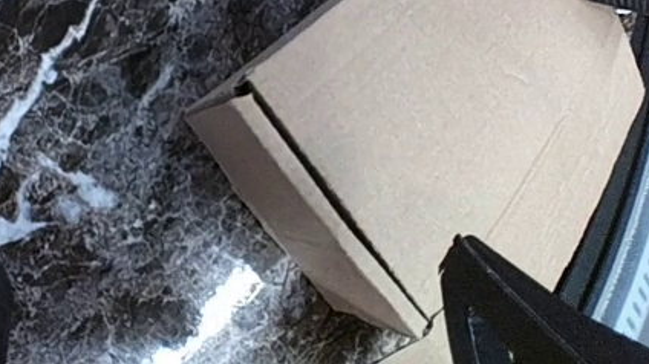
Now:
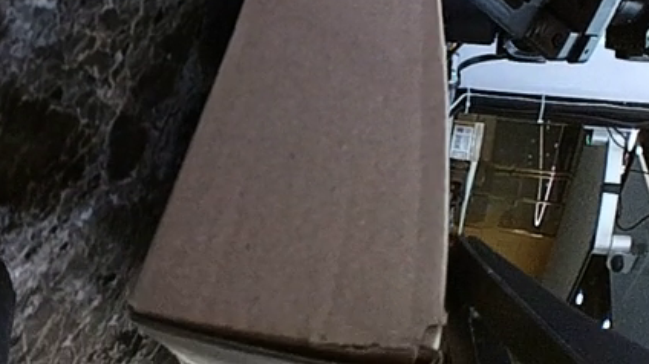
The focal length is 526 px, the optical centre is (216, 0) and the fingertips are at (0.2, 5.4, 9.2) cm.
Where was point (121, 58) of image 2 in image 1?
[217, 249]
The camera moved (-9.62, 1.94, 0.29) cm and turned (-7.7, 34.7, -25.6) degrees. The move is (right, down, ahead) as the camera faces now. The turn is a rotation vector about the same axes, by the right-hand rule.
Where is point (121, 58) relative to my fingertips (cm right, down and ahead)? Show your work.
In image 1: (217, 249)
Lens distortion: large, but it has little effect on this depth
Without the rotation = (217, 249) rotated by (7.7, -34.7, 25.6) degrees = (-254, 113)
Parallax in x = -254 - 121 = -375 px
Pixels from centre = -254 - 216 = -470 px
Depth = (focal length · move right - pixels from centre · move ahead) / parallax = (526 · (-9.62) - (-470) · 0.29) / (-375) = (-5060.12 - (-136.3)) / (-375) = -4923.82 / (-375) = 13.1 cm
Right of the camera = (x - centre x) · depth / focal length = (121 - 216) · 13.1 / 526 = -2.4 cm
Down from the camera = (y - centre y) · depth / focal length = (58 - 0) · 13.1 / 526 = 1.4 cm
Offset = (right, down, depth) - fingertips = (-2.4, 1.4, 13.1) - (0.2, 5.4, 9.2) = (-2.6, -4.0, 3.9) cm
Would the fingertips close on that exact spot? no
